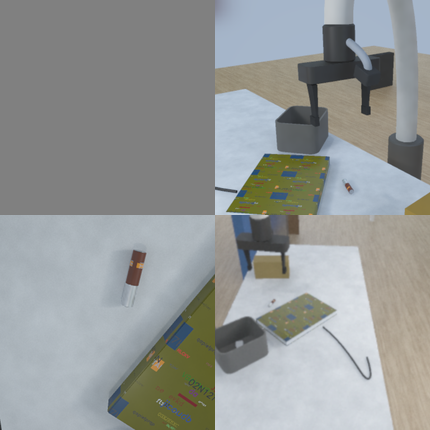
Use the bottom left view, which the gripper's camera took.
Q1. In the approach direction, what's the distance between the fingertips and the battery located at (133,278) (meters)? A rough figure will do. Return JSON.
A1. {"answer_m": 0.14}

